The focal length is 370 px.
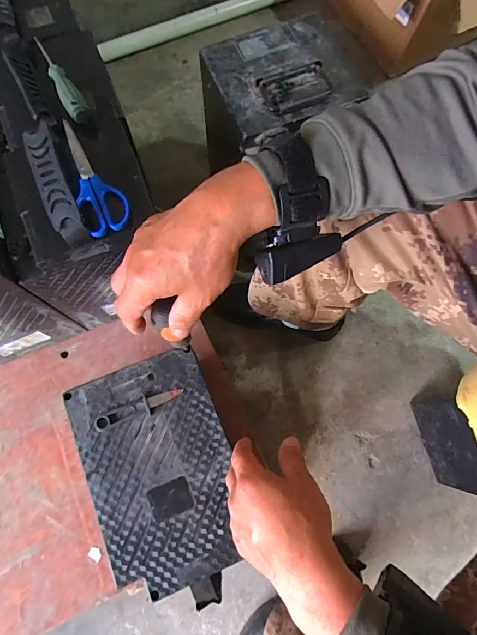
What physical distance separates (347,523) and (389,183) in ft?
2.08

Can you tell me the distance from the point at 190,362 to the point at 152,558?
9.12 inches

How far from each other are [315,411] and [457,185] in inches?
21.41

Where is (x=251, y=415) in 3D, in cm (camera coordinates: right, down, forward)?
(2.6, 19.3, 73.0)

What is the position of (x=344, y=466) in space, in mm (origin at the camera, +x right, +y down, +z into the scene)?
(200, 283, 705)

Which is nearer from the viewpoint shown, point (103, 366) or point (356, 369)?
point (103, 366)

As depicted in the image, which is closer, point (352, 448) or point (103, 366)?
point (103, 366)

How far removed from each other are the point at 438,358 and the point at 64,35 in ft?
2.73

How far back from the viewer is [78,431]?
461mm

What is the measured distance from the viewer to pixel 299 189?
0.849ft

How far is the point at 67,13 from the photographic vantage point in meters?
0.50

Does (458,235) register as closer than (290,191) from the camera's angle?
No

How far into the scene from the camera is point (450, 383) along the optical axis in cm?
74.3

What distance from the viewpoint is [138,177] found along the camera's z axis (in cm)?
43.6

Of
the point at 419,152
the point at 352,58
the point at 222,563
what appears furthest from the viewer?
the point at 352,58

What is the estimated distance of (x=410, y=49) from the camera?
87.2 cm

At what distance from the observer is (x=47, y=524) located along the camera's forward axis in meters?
0.57

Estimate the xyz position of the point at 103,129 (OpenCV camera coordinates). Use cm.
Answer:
(-16.6, -23.1, 45.0)

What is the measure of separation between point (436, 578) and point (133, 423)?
615 millimetres

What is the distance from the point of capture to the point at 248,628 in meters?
0.62

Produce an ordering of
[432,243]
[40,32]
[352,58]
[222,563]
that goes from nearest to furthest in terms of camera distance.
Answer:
[432,243] → [222,563] → [40,32] → [352,58]

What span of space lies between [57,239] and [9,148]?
0.15 m

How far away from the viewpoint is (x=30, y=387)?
620mm
